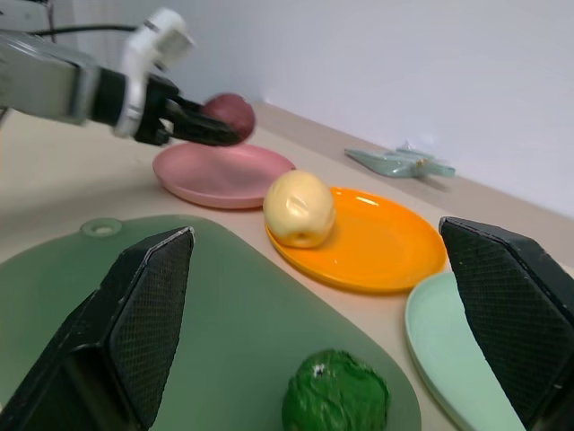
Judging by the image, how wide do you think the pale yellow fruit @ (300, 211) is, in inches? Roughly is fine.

3

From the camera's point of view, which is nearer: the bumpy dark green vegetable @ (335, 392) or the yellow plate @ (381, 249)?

bumpy dark green vegetable

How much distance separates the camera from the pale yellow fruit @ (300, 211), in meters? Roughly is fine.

0.34

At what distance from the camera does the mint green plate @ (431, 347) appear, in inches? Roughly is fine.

10

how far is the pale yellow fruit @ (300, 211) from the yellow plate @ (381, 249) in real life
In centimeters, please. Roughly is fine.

11

